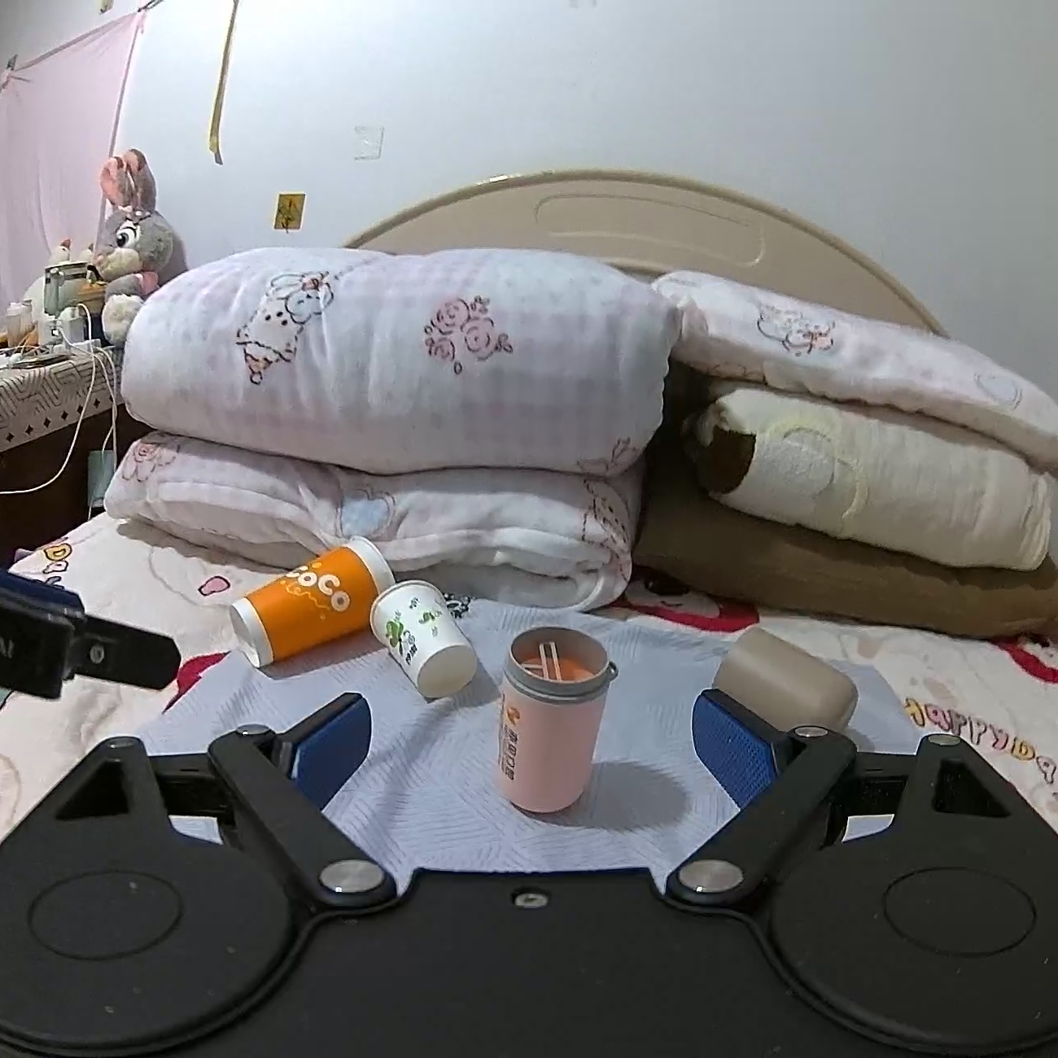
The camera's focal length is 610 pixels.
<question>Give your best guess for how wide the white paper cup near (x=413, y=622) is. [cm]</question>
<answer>~5.4 cm</answer>
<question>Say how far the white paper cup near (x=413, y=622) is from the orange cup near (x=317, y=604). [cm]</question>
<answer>~8.8 cm</answer>
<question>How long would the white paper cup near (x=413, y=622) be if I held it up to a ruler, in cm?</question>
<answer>~9.9 cm</answer>
